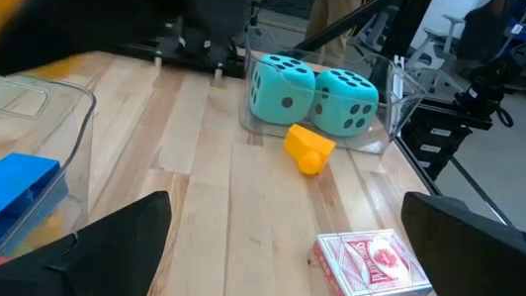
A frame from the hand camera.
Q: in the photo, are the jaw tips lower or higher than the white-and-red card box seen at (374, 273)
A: higher
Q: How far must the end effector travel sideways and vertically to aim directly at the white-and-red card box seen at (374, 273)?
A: 8.7 cm to the right and 13.7 cm down
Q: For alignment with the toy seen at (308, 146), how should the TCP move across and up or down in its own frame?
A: 4.8 cm to the right and 7.4 cm down
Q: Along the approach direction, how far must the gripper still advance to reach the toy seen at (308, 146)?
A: 28.4 cm
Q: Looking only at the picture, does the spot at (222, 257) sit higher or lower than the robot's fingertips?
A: lower
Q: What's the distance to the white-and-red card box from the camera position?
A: 27.5 cm
